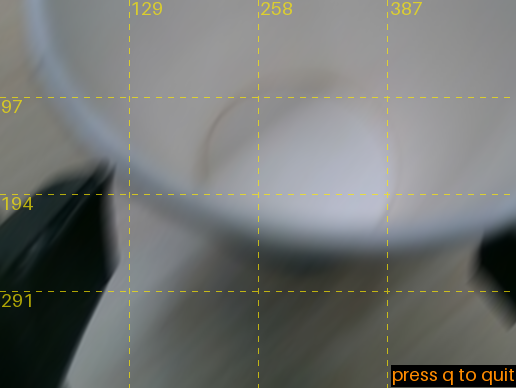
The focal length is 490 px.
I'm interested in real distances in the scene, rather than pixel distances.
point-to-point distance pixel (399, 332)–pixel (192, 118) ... 7.8 cm.
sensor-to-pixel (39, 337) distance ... 7.2 cm.
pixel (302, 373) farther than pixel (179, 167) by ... 2.0 cm.
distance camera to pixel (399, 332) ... 13.1 cm.
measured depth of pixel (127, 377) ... 12.9 cm.
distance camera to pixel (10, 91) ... 15.2 cm.
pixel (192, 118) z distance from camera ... 11.9 cm.
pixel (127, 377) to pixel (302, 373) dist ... 4.6 cm.
